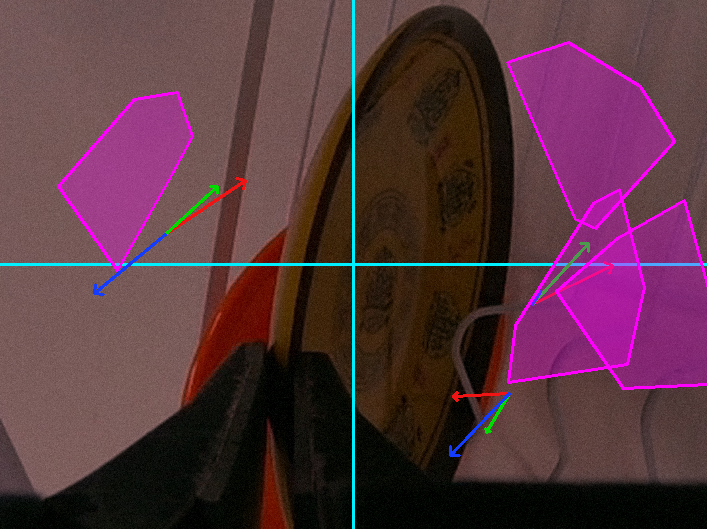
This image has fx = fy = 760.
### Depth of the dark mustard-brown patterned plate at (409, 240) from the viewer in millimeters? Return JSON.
{"answer_mm": 211}

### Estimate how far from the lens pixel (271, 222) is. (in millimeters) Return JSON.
{"answer_mm": 389}

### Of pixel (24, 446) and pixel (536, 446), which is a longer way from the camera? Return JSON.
{"answer": "pixel (24, 446)"}

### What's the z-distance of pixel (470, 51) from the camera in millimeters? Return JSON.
{"answer_mm": 203}

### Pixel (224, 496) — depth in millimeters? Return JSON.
{"answer_mm": 85}

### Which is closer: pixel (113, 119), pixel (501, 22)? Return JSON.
{"answer": "pixel (501, 22)"}

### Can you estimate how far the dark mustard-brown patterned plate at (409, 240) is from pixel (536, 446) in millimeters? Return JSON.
{"answer_mm": 150}

